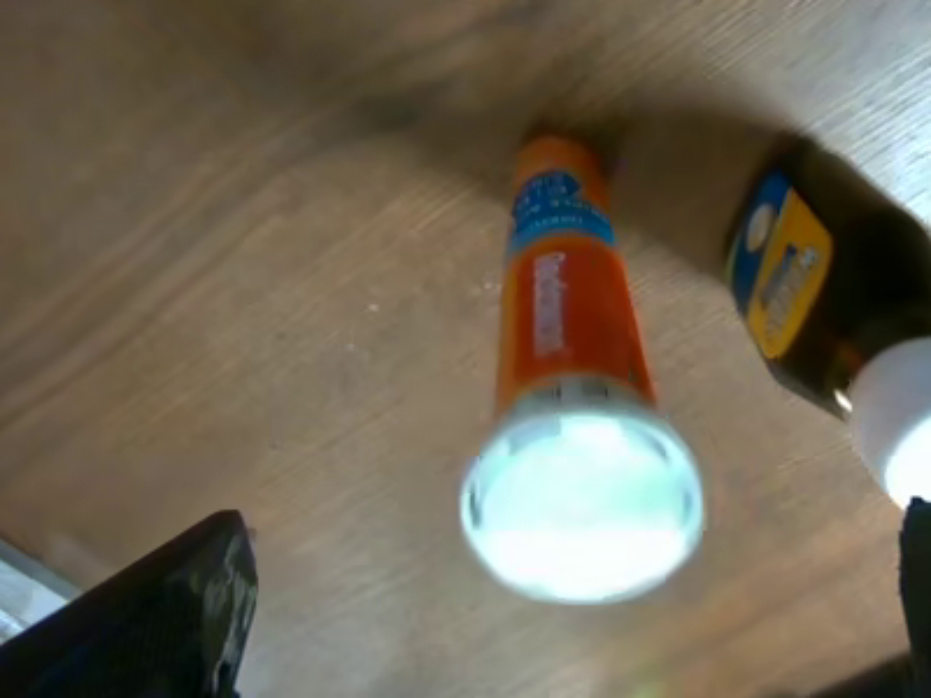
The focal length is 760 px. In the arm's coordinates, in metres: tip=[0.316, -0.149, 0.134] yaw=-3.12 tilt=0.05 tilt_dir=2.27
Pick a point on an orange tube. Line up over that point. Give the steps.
Orange tube: pixel (559, 315)
Spot straight below the gripper: (544, 503)
Gap right in the image ~ 0.003 m
Gap up in the image ~ 0.011 m
Image right, in the arm's axes = (cos(yaw), sin(yaw)) = (cos(-3.12), sin(-3.12)) = (-1.000, -0.022)
Image up, in the arm's axes = (-sin(yaw), cos(yaw)) = (0.022, -1.000)
Move = gap right * image right + gap up * image up = 0.003 * (-1.000, -0.022) + 0.011 * (0.022, -1.000) = (-0.003, -0.011) m
New position = tip + move = (0.316, -0.149) + (-0.003, -0.011) = (0.313, -0.160) m
Length of the move = sqrt((-0.003)**2 + (-0.011)**2) = 0.011 m
Lined up to begin with (within 0.02 m)? 0.011 < 0.02, so yes
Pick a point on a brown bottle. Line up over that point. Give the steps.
Brown bottle: pixel (846, 303)
Spot straight below the gripper: (544, 503)
Gap right in the image ~ 0.065 m
Gap up in the image ~ -0.003 m
Image right, in the arm's axes = (cos(yaw), sin(yaw)) = (cos(-3.12), sin(-3.12)) = (-1.000, -0.022)
Image up, in the arm's axes = (-sin(yaw), cos(yaw)) = (0.022, -1.000)
Move = gap right * image right + gap up * image up = 0.065 * (-1.000, -0.022) + (-0.003) * (0.022, -1.000) = (-0.065, 0.002) m
New position = tip + move = (0.316, -0.149) + (-0.065, 0.002) = (0.251, -0.147) m
Length of the move = sqrt((-0.065)**2 + 0.002**2) = 0.065 m
Lined up to begin with (within 0.02 m)? 0.065 >= 0.02, so no
